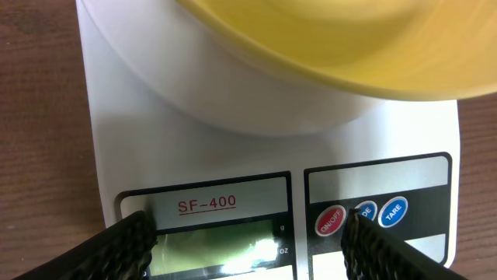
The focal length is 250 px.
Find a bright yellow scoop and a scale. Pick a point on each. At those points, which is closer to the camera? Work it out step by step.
Bright yellow scoop: at (408, 50), depth ≈ 7.6 cm
Scale: at (247, 195), depth ≈ 10.0 cm
Compare the depths: 7.6 < 10.0
Closer: bright yellow scoop
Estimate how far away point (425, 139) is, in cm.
10.8
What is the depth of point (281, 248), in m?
0.106
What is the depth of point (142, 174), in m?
0.094
